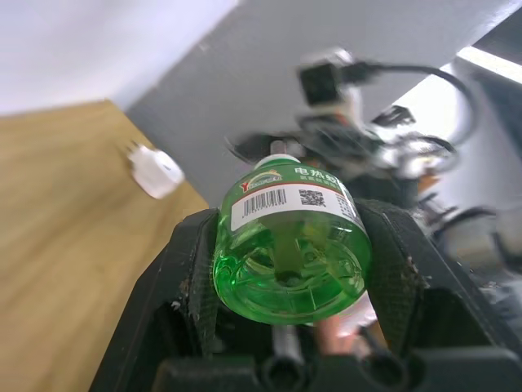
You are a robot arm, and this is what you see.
- Give me the width of the mosquito repellent heater, please.
A) 0.086 m
B) 0.058 m
C) 0.039 m
D) 0.129 m
- A
- Depth reading at the mosquito repellent heater?
A) 0.214 m
B) 0.463 m
C) 2.171 m
D) 1.003 m
- B
